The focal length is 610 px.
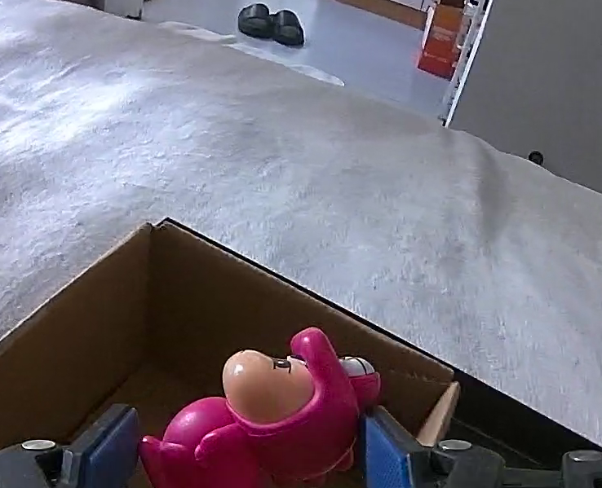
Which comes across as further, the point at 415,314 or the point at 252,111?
the point at 252,111

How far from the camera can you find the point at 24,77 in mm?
570

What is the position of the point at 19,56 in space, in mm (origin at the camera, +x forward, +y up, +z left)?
(606, 214, 311)

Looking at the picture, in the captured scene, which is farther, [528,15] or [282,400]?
[528,15]

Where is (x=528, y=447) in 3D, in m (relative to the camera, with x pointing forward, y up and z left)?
(0.318, -0.115, -0.132)

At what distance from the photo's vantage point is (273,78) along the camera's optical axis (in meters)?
0.681

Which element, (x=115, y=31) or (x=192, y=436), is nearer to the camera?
(x=192, y=436)

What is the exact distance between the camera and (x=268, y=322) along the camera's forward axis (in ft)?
0.837

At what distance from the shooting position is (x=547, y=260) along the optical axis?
0.509 metres

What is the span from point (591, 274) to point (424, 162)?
19.9 centimetres

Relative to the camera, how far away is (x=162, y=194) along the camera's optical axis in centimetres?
45.6

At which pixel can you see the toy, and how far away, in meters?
(272,427), 0.124 meters

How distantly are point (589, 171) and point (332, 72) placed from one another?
34.12 inches

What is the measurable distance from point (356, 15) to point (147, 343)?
243.9 centimetres

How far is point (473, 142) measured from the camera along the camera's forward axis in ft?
2.136

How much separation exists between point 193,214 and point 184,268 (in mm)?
191

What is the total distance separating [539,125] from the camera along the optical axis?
148.7 cm

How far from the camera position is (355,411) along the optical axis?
127mm
